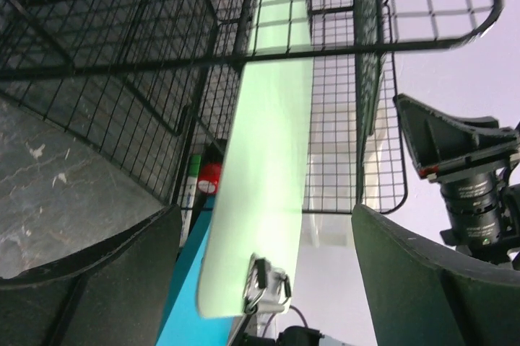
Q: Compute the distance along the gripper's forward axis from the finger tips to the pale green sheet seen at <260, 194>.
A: The approach-axis offset between the TCP and the pale green sheet seen at <260, 194> is 2.4 cm.
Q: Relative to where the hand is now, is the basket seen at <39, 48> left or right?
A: Compared with the jaws, the basket seen at <39, 48> is off to the left.
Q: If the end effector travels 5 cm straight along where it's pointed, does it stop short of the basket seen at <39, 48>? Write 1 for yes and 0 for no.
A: 1
